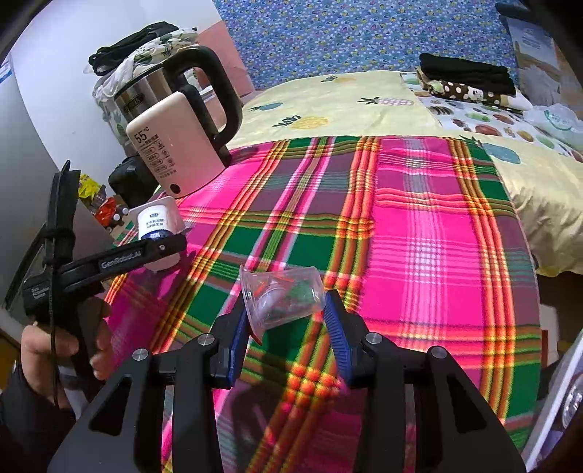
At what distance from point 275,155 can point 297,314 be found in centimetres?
27.3

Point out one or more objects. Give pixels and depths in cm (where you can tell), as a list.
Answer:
- clear plastic cup [284, 291]
- yellow pineapple sheet [346, 102]: 64.9 cm

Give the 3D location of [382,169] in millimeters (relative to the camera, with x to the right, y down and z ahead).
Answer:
(108, -80, 225)

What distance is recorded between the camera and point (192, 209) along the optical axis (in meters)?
0.297

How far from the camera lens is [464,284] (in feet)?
0.400

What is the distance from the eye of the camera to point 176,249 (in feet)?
0.654

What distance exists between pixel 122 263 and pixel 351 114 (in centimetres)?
65.3

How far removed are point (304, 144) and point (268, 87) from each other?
3.729 ft

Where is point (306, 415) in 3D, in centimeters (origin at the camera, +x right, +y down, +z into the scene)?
(1.3, 10.5, 10.5)

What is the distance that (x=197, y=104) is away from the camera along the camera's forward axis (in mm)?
275

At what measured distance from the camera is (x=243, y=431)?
10.6 cm

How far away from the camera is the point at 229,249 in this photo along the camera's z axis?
0.221m

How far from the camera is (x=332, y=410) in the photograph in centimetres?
10.3

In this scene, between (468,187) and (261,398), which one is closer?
(261,398)

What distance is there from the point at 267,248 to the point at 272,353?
0.316 ft

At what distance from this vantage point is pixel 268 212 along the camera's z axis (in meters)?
0.239

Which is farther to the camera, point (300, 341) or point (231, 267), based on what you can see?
point (231, 267)

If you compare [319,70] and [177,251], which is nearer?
[177,251]
